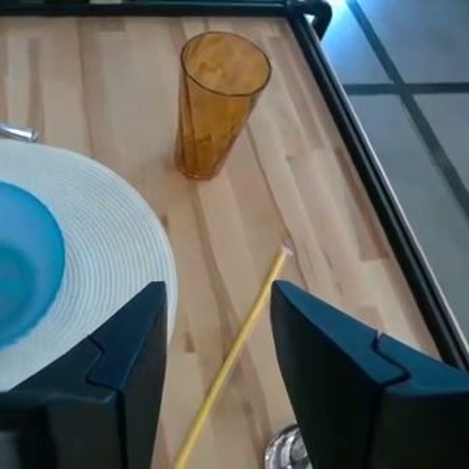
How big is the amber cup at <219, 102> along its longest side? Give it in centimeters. 14.7 cm
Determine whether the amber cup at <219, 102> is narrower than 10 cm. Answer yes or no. Yes
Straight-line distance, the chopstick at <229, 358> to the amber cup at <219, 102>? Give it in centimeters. 25.6 cm
